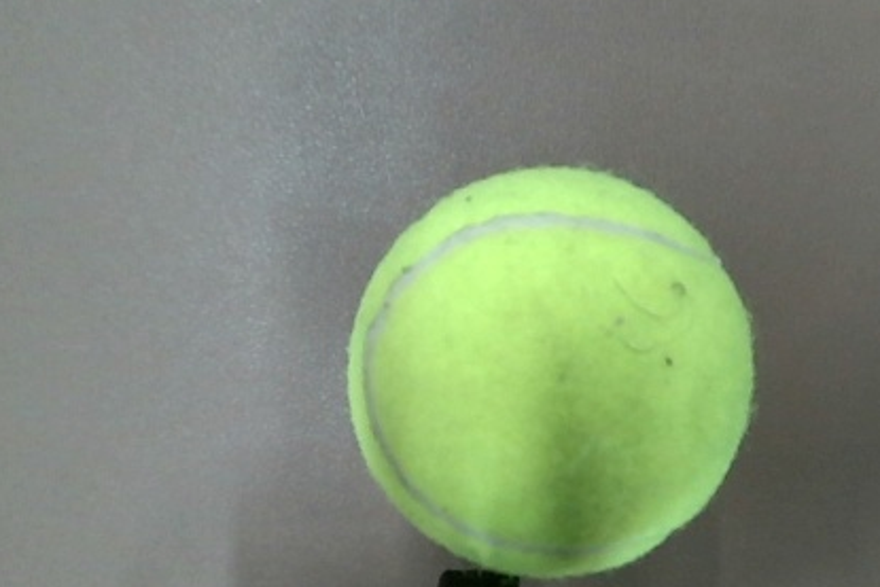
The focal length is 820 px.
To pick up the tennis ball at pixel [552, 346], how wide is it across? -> 0.065 meters
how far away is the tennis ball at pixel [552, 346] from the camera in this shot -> 0.120 meters
